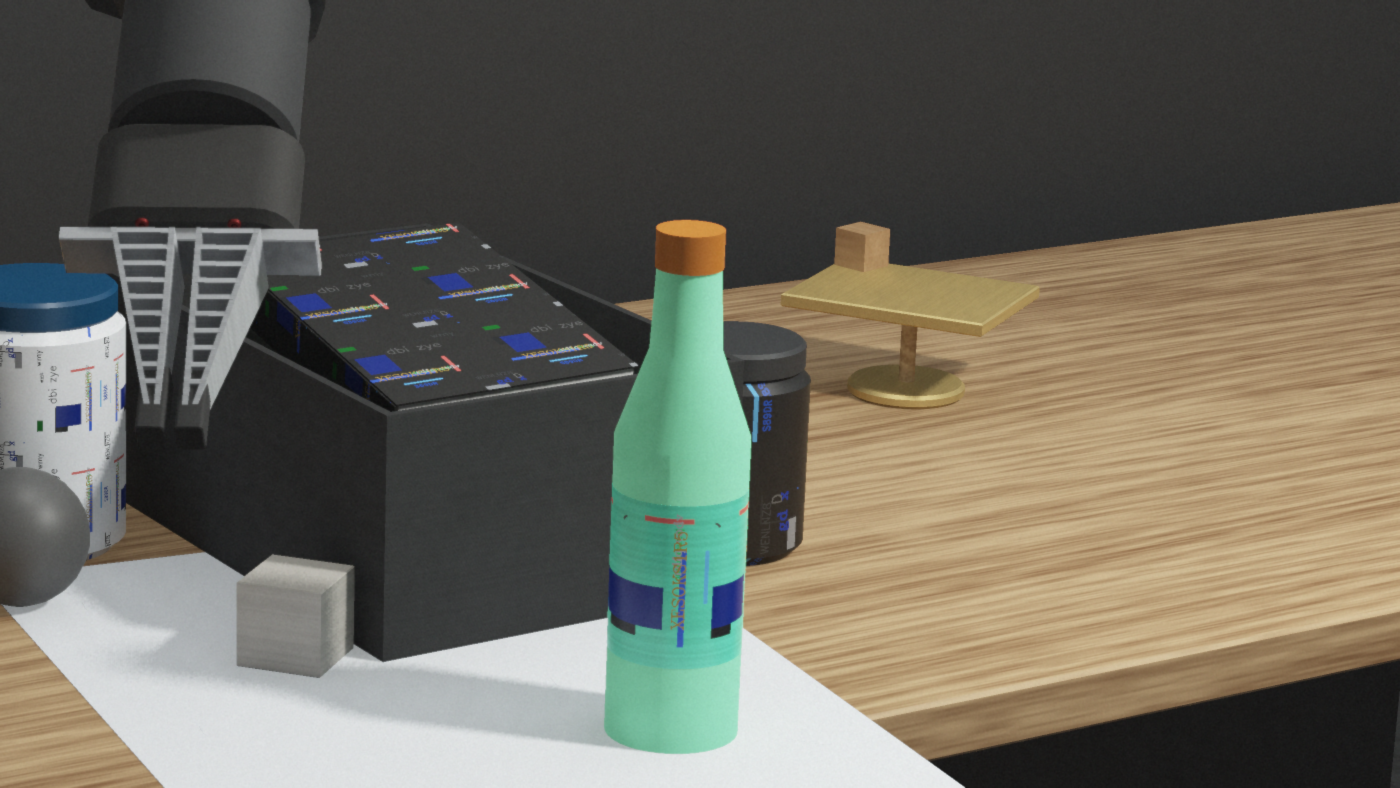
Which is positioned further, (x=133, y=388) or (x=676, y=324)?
(x=133, y=388)

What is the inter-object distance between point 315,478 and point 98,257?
40.3 cm

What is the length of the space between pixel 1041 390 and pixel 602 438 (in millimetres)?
502

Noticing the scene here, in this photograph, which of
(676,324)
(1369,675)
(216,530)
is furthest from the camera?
(1369,675)

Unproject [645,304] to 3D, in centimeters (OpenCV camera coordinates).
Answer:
(-3.4, -5.6, 238.4)

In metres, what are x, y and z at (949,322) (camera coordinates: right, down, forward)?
(0.141, -0.040, 2.142)

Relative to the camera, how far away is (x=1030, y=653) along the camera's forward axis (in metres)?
1.81

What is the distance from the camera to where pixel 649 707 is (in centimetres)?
166.1

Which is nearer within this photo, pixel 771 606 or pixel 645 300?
pixel 771 606

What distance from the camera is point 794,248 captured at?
8.313 ft

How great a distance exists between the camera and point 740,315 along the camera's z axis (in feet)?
7.77

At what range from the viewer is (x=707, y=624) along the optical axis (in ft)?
5.42

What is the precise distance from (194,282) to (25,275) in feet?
1.73

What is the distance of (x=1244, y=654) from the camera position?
1840 millimetres

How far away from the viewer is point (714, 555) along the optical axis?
5.393 feet

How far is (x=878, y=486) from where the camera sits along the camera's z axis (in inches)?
80.56

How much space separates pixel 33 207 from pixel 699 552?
724 millimetres
